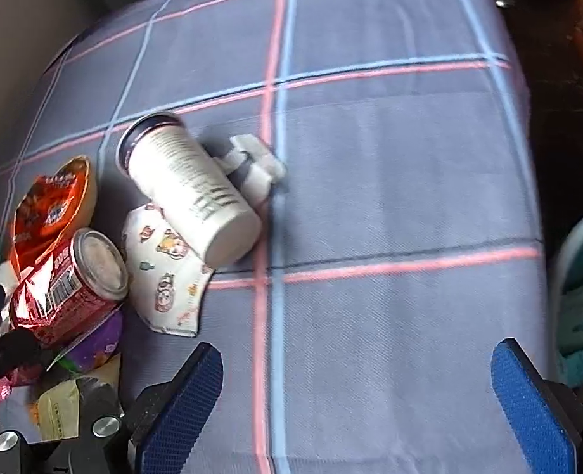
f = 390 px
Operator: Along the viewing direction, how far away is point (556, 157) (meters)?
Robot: Estimated at 0.709 m.
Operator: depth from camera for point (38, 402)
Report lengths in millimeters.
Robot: Roughly 214 mm.
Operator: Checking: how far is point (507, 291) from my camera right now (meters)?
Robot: The camera is 0.191 m from point (507, 291).
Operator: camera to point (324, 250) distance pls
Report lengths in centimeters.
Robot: 23.3 cm, roughly.
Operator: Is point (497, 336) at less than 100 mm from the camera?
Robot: No.
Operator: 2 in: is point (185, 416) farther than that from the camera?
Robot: Yes.
